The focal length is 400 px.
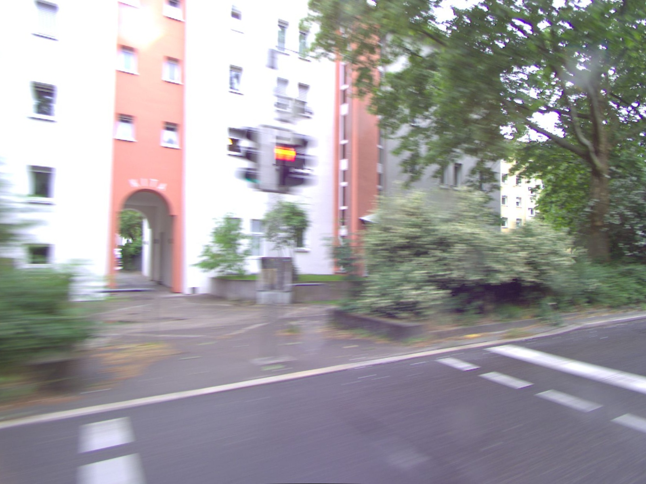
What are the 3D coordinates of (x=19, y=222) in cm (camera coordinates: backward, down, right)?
(-494, -23, -381)

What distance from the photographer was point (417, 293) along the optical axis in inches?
269

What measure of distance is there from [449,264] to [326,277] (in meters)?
7.90

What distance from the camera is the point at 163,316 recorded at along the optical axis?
10385mm

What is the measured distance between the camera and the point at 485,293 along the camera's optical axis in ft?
25.3

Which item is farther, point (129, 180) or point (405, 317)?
point (129, 180)

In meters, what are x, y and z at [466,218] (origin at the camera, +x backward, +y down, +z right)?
(-7.41, -0.42, 2.66)

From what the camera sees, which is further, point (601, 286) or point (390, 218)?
point (601, 286)

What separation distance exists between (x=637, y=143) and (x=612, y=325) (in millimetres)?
8685

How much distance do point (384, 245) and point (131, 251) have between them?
1204 inches

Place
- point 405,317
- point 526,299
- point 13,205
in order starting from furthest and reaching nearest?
point 526,299, point 405,317, point 13,205

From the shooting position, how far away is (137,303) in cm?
1257

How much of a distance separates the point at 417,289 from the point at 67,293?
5.22 meters

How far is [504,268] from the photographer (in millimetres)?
7526

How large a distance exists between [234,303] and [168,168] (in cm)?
743

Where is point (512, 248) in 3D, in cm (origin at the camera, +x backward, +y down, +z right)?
(-826, 13, 389)

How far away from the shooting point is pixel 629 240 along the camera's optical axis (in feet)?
36.8

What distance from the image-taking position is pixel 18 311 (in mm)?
4031

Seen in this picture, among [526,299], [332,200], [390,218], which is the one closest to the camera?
[390,218]

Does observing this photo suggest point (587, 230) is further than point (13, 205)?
Yes

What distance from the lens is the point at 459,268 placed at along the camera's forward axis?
719 cm

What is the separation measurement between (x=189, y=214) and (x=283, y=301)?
10.2 m

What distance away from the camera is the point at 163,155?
1661 centimetres
